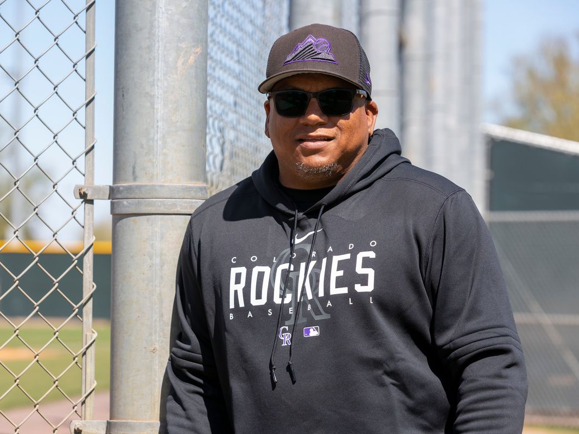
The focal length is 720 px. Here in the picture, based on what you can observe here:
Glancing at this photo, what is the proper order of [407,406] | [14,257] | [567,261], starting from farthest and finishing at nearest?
[14,257] → [567,261] → [407,406]

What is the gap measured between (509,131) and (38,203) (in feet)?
38.8

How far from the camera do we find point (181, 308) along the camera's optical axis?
6.89ft

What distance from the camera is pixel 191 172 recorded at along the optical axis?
2.09 metres

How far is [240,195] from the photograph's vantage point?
2265 millimetres

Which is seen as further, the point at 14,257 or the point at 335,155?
the point at 14,257

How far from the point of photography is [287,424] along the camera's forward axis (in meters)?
1.94

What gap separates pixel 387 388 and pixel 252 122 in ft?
5.90

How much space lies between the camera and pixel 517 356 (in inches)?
73.4

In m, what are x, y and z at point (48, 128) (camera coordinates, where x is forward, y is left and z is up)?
(2.08, 0.70, 0.26)

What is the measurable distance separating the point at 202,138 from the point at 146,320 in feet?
1.82

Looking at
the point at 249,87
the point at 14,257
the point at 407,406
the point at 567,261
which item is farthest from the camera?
the point at 14,257

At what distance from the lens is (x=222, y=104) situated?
2762mm

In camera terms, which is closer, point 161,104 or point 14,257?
point 161,104

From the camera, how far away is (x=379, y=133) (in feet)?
7.47

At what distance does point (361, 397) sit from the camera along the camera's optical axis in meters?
1.89

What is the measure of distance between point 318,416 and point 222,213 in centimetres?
67

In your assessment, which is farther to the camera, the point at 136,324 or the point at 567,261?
the point at 567,261

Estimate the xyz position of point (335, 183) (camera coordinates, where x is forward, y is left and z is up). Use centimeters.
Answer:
(216, -14, 10)

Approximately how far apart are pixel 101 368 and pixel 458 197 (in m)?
13.1

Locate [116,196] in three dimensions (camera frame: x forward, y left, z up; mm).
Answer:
(2051, 492, 60)

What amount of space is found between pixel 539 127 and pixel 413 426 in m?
31.3

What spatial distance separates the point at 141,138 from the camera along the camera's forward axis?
6.71 feet
